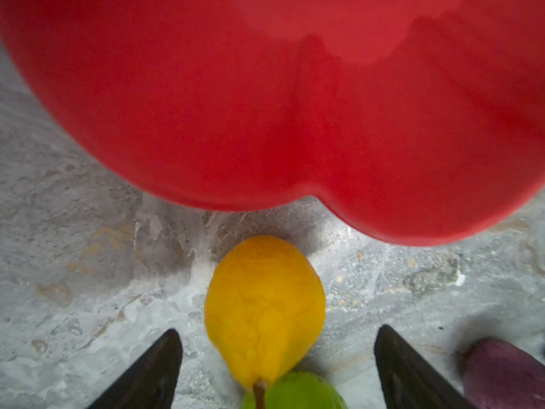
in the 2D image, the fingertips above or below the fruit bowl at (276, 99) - Below.
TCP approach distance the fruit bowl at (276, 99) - 35 millimetres.
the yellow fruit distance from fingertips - 23 millimetres.
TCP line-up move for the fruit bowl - Right by 0 millimetres, then up by 81 millimetres.
